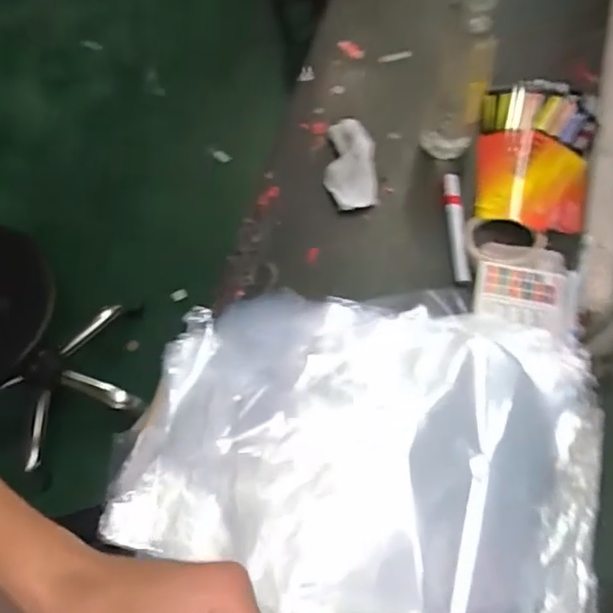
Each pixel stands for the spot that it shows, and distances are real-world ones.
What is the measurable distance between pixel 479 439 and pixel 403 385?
0.291 feet

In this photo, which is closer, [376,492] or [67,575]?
[67,575]

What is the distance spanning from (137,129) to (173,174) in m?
0.18

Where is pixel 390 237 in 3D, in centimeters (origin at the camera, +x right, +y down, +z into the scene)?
(10.1, -8.2, 69.8)

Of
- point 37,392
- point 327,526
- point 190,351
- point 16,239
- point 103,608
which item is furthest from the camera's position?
point 37,392

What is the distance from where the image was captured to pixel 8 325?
101.3cm

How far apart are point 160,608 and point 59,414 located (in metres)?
1.17

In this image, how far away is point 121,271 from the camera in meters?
2.01

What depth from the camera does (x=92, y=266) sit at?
1.98 m

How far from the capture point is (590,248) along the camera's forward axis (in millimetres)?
665

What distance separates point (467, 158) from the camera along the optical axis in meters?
0.71

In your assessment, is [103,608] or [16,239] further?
[16,239]

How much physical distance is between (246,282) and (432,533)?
1.108 feet

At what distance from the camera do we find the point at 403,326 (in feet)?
1.92

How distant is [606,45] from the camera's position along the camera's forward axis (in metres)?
0.83

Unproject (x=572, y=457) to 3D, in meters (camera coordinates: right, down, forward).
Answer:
(0.257, 0.146, 0.554)

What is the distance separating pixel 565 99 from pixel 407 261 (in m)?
0.30

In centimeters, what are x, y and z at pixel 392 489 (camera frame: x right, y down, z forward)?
(8.3, 17.5, 55.2)

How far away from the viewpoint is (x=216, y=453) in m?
0.57

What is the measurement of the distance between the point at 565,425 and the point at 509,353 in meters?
0.09

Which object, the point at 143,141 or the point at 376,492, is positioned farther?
the point at 143,141

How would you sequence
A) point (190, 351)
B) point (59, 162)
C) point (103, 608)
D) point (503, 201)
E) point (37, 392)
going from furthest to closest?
point (59, 162), point (37, 392), point (503, 201), point (190, 351), point (103, 608)

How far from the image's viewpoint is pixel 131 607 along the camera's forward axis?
0.802 ft
